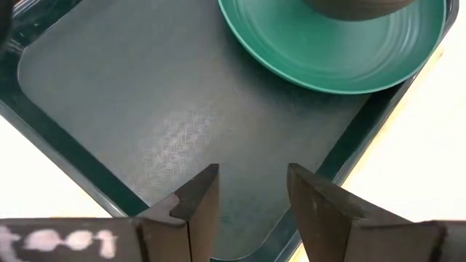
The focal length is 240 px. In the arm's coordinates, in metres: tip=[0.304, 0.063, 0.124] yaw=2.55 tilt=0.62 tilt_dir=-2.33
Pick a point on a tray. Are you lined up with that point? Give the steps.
Tray: pixel (140, 97)
Where the gripper would land if lowered vertically: (230, 185)
Offset right in the picture ≈ -0.095 m
Offset up in the picture ≈ 0.089 m
Picture right, in the arm's axes = (cos(yaw), sin(yaw)) = (cos(2.55), sin(2.55)) = (-0.830, 0.558)
Picture up, in the arm's axes = (-sin(yaw), cos(yaw)) = (-0.558, -0.830)
Move = offset right * picture right + offset up * picture up = -0.095 * (-0.830, 0.558) + 0.089 * (-0.558, -0.830) = (0.029, -0.127) m
Goal = tip + move = (0.304, 0.063) + (0.029, -0.127) = (0.333, -0.064) m
Length of the move = sqrt(0.029^2 + (-0.127)^2) = 0.130 m
Lined up (within 0.02 m)? 0.130 >= 0.02, so no
